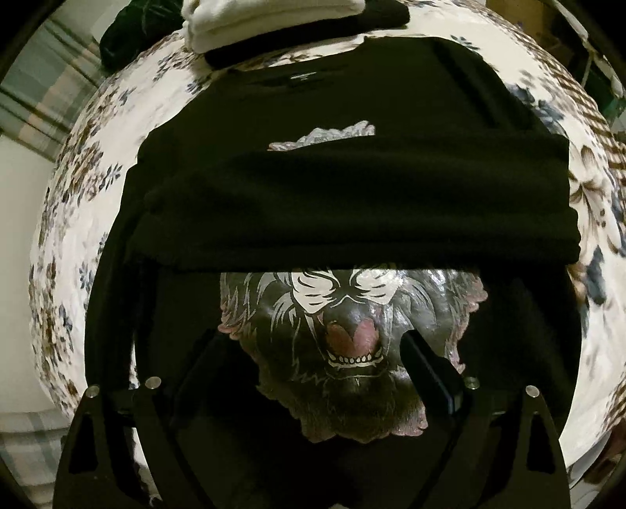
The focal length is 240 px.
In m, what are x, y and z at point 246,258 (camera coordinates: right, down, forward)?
(-0.044, -0.006, 0.158)

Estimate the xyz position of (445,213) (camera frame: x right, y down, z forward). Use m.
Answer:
(0.077, -0.031, 0.120)

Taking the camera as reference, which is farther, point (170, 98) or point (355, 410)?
point (170, 98)

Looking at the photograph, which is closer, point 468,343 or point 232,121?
point 468,343

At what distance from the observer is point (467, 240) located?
11.8 centimetres

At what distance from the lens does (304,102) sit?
0.686 ft

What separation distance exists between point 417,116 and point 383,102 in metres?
0.037

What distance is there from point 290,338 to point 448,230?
11.5 cm

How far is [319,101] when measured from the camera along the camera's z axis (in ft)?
0.675

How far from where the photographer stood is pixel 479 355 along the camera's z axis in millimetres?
117

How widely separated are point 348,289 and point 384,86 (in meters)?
0.221

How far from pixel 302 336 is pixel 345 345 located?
2.7 centimetres

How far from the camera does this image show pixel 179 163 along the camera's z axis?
0.226m

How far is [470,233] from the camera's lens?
116mm

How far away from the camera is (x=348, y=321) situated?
138 millimetres

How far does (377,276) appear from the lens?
13.9cm

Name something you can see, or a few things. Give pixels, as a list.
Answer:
- pale plaid fabric (42, 109)
- white floral cloth (70, 250)

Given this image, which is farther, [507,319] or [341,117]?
[341,117]
